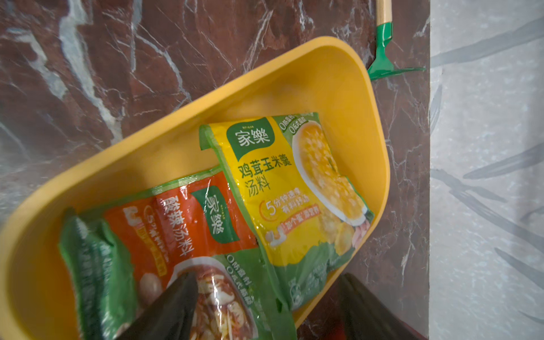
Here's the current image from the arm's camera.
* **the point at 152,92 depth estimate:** 140mm
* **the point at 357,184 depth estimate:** 207mm
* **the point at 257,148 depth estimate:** 141mm
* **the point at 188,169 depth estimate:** 154mm
